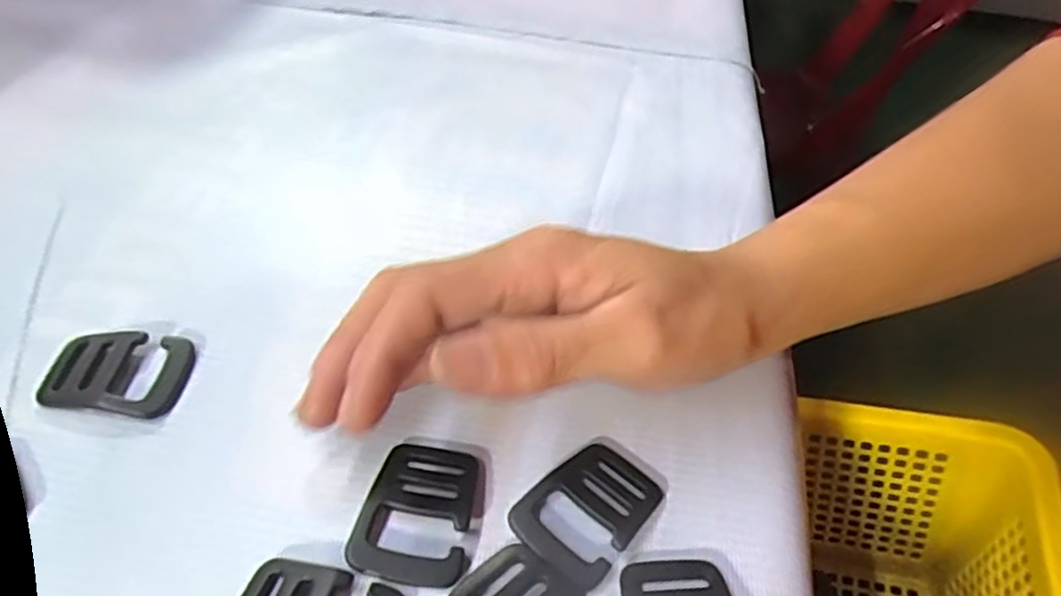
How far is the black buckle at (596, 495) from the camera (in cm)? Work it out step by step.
Edges: (624, 457), (544, 559)
Physical size ≈ 3.9 cm
Apparent size = √((624 − 544)² + (559 − 457)²) = 130 px
Focal length ≈ 700 px
Depth = focal length × physical size / apparent size = 700 × 3.9 / 130 = 21.0 cm
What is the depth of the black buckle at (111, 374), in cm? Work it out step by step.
Edges: (52, 364), (188, 381)
Physical size ≈ 4.6 cm
Apparent size = √((188 − 52)² + (381 − 364)²) = 137 px
Depth = focal length × physical size / apparent size = 700 × 4.6 / 137 = 23.5 cm
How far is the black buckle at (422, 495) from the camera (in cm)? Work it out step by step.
Edges: (433, 446), (400, 584)
Physical size ≈ 4.2 cm
Apparent size = √((433 − 400)² + (584 − 446)²) = 142 px
Depth = focal length × physical size / apparent size = 700 × 4.2 / 142 = 20.7 cm
